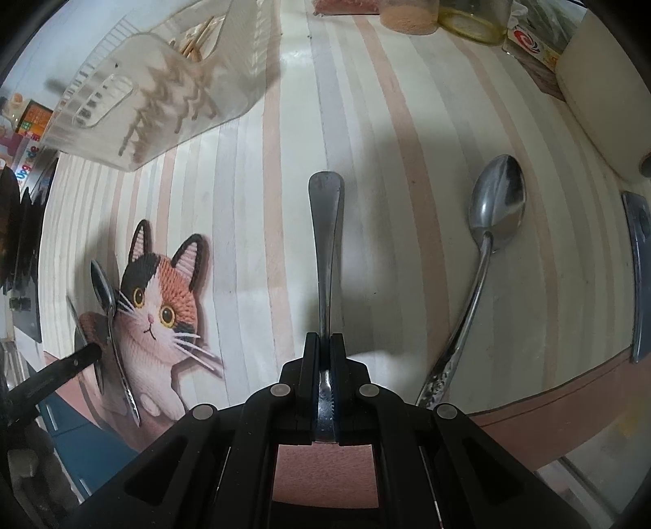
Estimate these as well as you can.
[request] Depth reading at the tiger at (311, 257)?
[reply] This image doesn't seem to have a tiger in it.
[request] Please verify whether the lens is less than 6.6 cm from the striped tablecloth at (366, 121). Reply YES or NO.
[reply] NO
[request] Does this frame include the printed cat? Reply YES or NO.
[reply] YES
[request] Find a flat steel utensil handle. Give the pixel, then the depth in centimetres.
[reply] (325, 227), 13.0 cm
